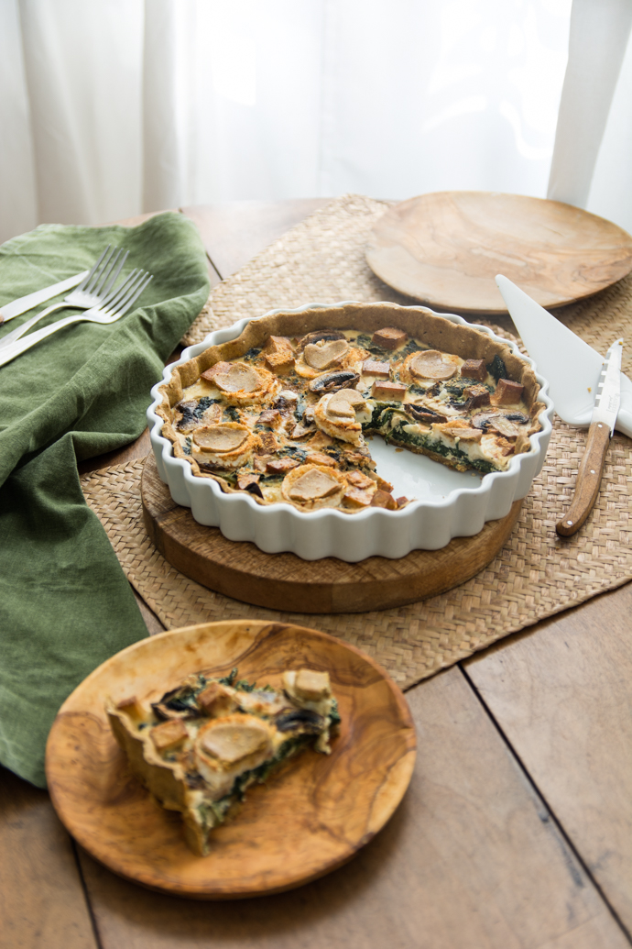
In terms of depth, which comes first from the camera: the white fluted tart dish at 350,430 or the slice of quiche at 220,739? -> The slice of quiche
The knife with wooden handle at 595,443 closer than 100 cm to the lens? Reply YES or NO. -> YES
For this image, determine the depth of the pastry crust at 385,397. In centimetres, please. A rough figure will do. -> 83 cm
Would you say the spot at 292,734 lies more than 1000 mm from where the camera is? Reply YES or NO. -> NO
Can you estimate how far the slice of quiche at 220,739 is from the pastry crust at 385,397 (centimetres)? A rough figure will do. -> 34 cm
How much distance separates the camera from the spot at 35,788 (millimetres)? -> 607 mm
